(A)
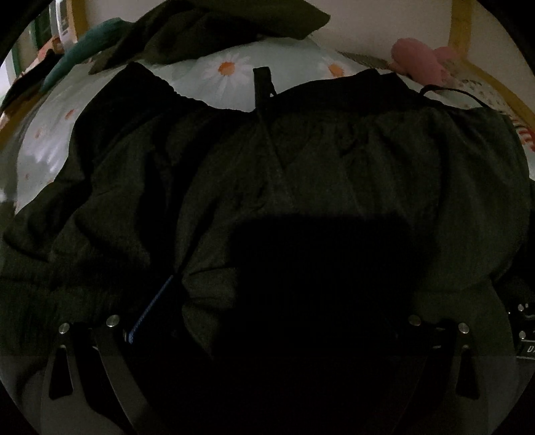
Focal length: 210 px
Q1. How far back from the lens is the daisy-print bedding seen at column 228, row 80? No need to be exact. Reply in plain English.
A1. 217 mm, roughly.

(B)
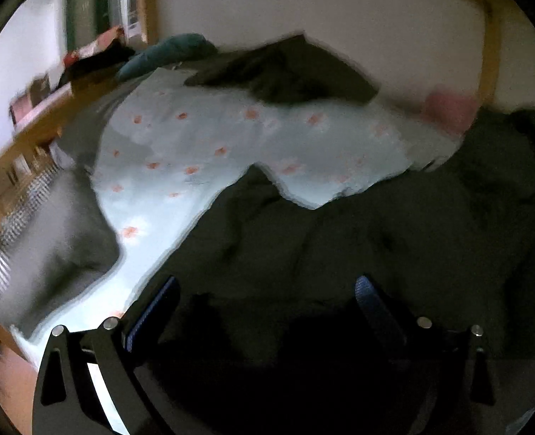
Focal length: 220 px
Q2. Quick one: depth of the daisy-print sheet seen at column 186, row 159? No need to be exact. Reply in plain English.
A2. The depth is 418 mm.

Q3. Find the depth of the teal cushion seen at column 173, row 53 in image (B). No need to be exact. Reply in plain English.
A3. Depth: 605 mm.

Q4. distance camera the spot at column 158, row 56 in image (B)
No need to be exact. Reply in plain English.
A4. The depth is 597 mm.

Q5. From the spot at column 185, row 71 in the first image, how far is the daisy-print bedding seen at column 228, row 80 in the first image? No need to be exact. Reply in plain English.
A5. They're about 73 mm apart.

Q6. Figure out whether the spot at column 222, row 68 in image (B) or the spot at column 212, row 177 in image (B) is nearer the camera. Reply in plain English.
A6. The closer one is the spot at column 212, row 177 in image (B).

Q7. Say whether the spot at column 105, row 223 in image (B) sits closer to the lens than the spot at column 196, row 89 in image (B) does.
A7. Yes.

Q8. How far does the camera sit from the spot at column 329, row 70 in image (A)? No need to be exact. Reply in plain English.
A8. The camera is 224 mm from the spot at column 329, row 70 in image (A).

